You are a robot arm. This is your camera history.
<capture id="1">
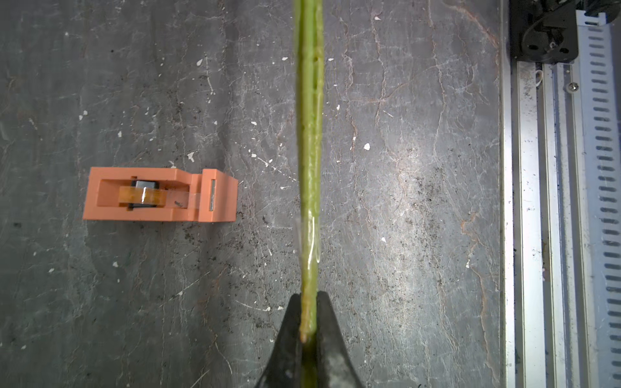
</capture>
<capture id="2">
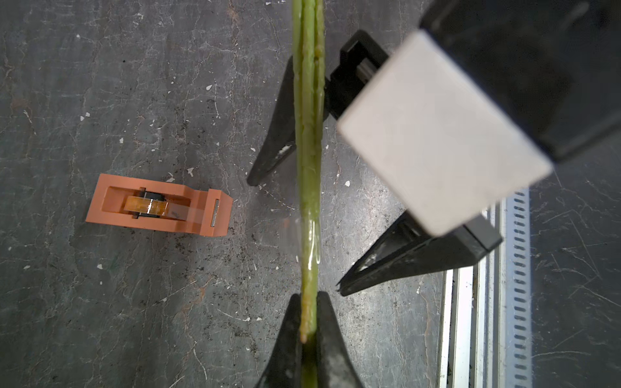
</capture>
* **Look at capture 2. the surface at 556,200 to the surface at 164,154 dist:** 575mm
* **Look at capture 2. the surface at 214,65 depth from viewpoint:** 304mm
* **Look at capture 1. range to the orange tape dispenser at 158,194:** 190mm
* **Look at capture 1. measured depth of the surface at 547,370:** 216mm
